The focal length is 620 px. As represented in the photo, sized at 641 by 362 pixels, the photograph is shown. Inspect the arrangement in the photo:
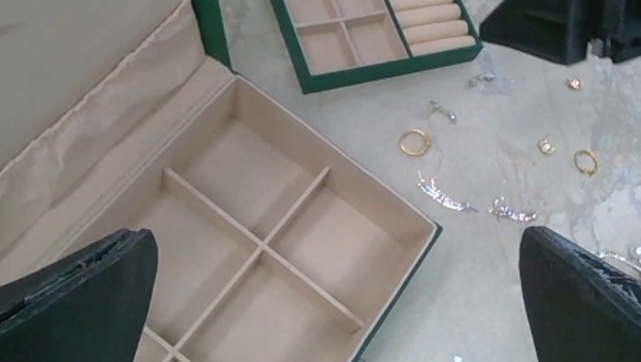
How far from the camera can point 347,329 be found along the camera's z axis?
413 mm

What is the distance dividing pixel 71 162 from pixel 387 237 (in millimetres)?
213

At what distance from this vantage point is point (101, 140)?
0.350m

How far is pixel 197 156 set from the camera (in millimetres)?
431

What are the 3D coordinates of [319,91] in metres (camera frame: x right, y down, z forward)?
(0.000, -0.070, 0.479)

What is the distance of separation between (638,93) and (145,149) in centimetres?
43.4

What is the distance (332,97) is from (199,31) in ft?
0.421

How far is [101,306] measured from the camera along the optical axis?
0.401 feet

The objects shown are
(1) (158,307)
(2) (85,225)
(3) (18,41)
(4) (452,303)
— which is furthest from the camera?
(4) (452,303)

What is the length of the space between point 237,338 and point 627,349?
334 mm

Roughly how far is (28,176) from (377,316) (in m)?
0.201

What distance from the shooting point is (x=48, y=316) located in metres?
0.102

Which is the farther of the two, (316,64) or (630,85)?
(630,85)

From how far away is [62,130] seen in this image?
12.69 inches

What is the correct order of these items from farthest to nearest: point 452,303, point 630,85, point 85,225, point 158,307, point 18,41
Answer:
1. point 630,85
2. point 452,303
3. point 158,307
4. point 85,225
5. point 18,41

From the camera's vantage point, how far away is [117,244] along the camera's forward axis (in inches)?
5.18

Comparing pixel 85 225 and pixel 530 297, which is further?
pixel 85 225

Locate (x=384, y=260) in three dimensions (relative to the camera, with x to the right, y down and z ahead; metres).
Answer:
(0.046, 0.055, 0.436)

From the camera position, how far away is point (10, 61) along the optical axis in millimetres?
275

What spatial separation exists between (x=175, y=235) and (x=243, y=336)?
78mm

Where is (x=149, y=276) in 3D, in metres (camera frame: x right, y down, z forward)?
(-0.040, 0.022, 0.150)

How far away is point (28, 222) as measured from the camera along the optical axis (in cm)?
33.3

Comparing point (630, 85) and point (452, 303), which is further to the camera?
point (630, 85)
